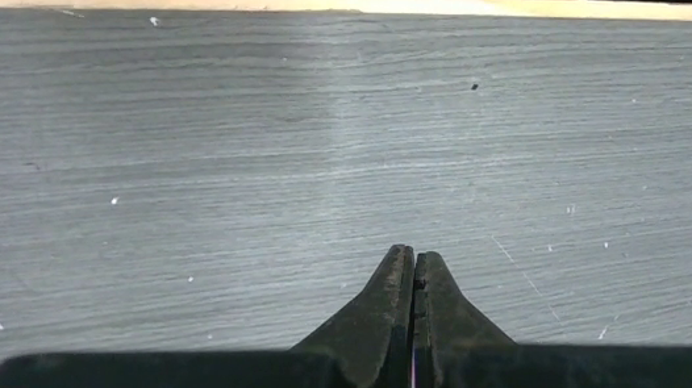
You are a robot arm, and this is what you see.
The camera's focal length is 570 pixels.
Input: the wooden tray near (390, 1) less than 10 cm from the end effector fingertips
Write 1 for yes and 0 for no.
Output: 1
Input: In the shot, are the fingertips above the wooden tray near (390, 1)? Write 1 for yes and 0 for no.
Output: 0
